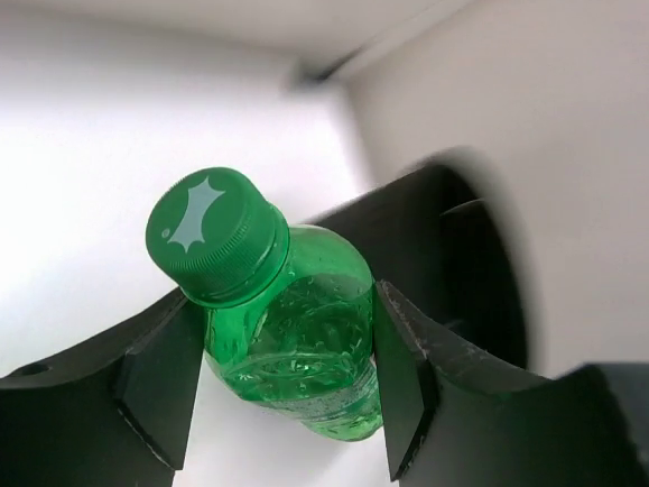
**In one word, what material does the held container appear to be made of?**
Plastic

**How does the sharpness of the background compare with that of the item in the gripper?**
The background is noticeably blurrier than the item in the gripper.

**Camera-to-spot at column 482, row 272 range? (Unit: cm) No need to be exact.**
49 cm

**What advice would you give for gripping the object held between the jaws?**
Grip firmly without crushing it.

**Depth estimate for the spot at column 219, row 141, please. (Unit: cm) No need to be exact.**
55 cm

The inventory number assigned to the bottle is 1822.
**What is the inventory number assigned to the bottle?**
The inventory number assigned to the bottle is 1822.

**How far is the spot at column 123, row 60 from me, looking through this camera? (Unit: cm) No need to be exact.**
47 cm

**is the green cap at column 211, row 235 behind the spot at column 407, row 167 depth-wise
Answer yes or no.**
no

